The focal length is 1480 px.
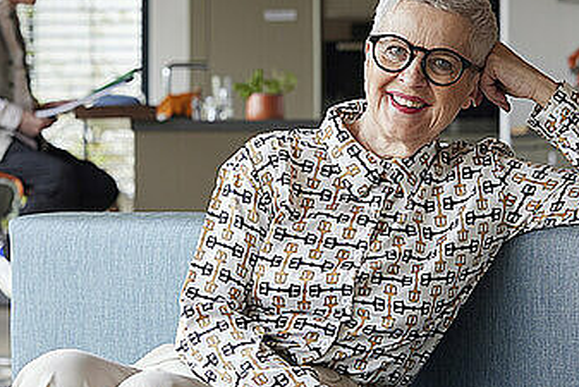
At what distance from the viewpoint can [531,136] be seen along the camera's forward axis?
7.04m

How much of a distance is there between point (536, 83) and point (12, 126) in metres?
2.70

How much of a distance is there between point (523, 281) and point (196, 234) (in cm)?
55

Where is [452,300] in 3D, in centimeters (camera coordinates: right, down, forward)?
(24, 15, 216)

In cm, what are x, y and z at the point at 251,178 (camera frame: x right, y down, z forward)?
(-6, -2, 215)

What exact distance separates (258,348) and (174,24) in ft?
21.0

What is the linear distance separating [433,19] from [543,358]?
0.52 metres

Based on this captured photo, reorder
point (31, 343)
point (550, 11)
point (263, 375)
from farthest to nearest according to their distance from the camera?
1. point (550, 11)
2. point (31, 343)
3. point (263, 375)

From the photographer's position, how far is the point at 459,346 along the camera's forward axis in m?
2.26

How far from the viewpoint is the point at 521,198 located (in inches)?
86.1

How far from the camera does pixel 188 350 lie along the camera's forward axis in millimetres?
2125

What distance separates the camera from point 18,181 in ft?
15.2

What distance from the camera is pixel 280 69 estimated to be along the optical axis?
27.0ft

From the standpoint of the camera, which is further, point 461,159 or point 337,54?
point 337,54

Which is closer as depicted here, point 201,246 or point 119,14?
point 201,246

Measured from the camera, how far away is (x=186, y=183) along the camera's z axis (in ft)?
18.5

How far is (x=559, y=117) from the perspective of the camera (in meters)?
2.24

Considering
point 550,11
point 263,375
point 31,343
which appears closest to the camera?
point 263,375

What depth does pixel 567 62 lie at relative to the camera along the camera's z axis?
7295 millimetres

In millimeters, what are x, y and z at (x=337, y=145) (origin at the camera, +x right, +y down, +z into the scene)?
(71, -71, 2183)

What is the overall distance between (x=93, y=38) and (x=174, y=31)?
501 millimetres

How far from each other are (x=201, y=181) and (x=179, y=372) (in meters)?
3.48

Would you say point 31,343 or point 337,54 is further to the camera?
point 337,54
